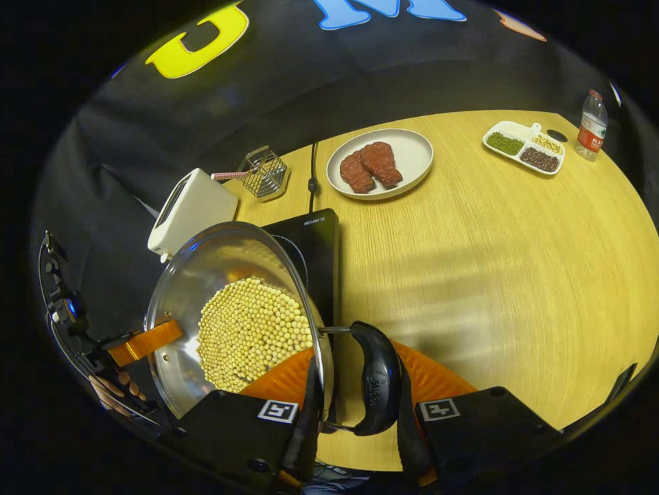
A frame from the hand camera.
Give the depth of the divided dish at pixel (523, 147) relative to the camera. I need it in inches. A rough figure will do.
Around 10 in.
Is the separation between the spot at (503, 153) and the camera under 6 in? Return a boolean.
False
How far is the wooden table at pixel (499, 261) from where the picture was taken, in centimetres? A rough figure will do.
Around 22 cm.
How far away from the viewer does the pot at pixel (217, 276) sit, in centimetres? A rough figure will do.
Around 25 cm.
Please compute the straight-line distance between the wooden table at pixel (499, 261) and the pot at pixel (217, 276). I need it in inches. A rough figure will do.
Around 14 in.
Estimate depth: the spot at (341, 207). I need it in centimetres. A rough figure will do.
Around 39 cm.
